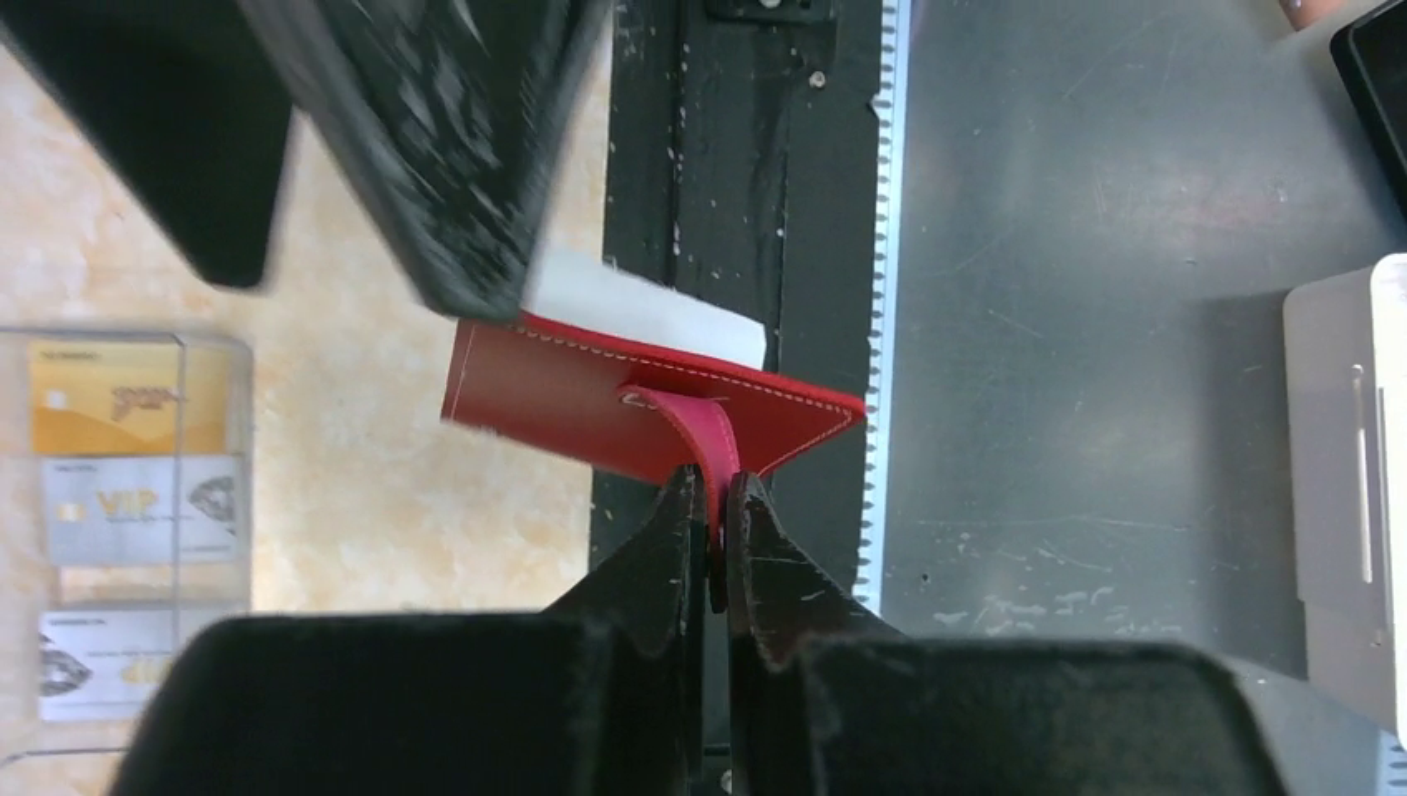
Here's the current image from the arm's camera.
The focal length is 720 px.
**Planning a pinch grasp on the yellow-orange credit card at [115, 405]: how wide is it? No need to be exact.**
0.06 meters

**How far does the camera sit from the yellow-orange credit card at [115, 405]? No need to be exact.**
0.34 meters

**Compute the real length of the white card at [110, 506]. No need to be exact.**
0.10 meters

